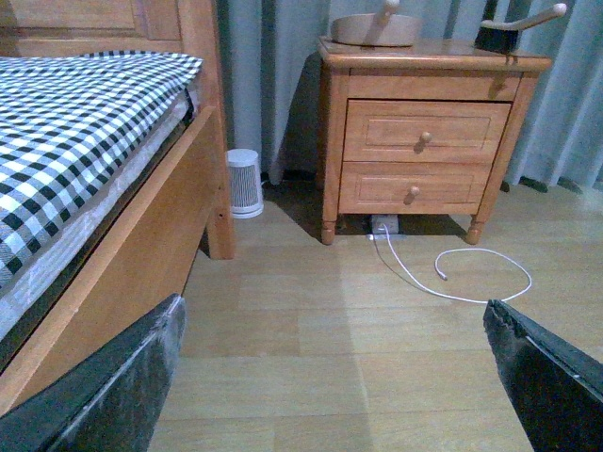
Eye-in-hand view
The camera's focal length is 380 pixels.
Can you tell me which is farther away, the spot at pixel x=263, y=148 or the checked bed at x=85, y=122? The spot at pixel x=263, y=148.
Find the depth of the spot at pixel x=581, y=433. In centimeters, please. ~7.0 centimeters.
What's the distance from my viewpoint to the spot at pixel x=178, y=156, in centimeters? ~55.1 centimeters.
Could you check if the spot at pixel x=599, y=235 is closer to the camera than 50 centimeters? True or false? False.
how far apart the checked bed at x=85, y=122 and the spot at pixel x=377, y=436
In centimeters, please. ~60.6 centimeters.
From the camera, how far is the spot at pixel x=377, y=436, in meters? ~0.607 meters.
